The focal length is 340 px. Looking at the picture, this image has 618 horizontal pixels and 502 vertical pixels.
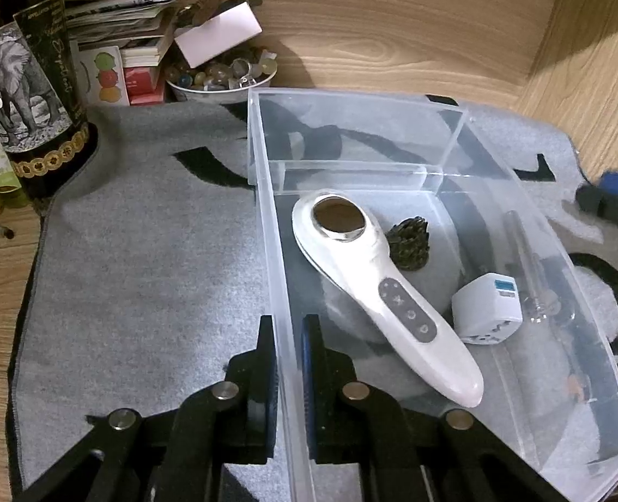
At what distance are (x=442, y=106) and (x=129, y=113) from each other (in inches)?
9.56

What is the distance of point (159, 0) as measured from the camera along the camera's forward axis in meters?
0.178

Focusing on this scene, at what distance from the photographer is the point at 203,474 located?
0.167ft

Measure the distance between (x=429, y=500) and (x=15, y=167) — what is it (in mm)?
266

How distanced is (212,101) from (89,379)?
23.1 centimetres

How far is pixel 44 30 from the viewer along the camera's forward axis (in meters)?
0.112

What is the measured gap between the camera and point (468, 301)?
0.178 m

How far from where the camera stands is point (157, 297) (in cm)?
17.6

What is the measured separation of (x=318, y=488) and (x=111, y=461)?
4.49 inches

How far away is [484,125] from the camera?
1.169 ft

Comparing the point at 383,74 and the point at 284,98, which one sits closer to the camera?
the point at 284,98

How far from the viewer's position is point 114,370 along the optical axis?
0.146m

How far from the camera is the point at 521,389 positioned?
0.169 m

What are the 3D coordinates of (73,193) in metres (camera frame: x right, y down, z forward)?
(-0.162, -0.039, 0.186)

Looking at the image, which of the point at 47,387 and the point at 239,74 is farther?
the point at 239,74

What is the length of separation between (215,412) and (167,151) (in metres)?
0.226

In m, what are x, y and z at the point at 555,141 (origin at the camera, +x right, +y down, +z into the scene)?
(0.342, -0.146, 0.351)

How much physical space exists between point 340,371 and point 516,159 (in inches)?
14.60

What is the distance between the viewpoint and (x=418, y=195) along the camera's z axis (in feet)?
0.847

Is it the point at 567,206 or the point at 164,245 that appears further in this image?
the point at 567,206

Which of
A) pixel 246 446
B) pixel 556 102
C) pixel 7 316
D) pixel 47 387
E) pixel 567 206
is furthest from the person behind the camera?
pixel 556 102

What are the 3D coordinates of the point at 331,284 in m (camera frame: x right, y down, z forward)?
(0.013, 0.020, 0.198)

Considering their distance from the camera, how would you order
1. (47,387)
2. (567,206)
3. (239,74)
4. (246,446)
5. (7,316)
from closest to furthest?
1. (246,446)
2. (47,387)
3. (7,316)
4. (239,74)
5. (567,206)
